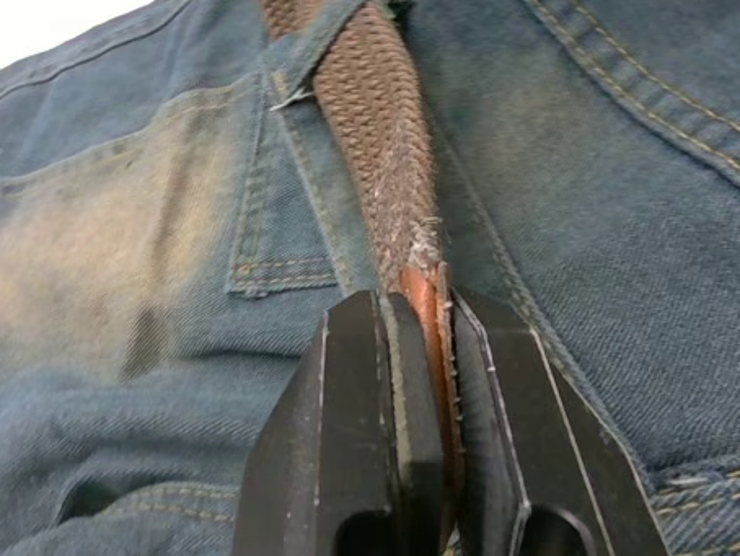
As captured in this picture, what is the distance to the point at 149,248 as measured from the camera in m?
0.180

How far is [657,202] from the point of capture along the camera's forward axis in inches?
4.87

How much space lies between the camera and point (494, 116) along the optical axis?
0.491ft

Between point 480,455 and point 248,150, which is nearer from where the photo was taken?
point 480,455

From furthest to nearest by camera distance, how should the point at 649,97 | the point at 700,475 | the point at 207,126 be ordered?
the point at 207,126 → the point at 649,97 → the point at 700,475

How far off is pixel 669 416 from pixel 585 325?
2.2cm

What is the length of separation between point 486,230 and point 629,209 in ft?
0.095

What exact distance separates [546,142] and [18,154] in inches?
8.61

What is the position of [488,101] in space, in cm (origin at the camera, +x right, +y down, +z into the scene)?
(2.8, -4.2, 15.2)

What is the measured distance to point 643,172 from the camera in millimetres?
129

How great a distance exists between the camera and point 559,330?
0.120m

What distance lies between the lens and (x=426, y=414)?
0.214 feet

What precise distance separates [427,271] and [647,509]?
41 millimetres

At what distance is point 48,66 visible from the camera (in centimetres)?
28.0

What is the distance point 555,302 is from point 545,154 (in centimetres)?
3.7

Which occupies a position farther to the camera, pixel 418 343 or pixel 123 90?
pixel 123 90

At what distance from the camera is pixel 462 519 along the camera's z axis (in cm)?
7.1

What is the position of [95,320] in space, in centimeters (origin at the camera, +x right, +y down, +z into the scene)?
(-7.6, 1.2, 18.0)

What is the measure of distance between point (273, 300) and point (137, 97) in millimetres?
125

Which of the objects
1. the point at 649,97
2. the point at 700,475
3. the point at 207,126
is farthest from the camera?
the point at 207,126

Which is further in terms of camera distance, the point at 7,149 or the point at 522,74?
the point at 7,149

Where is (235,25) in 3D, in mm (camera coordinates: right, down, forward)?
(-45, -84, 215)

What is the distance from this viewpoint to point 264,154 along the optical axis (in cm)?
17.4
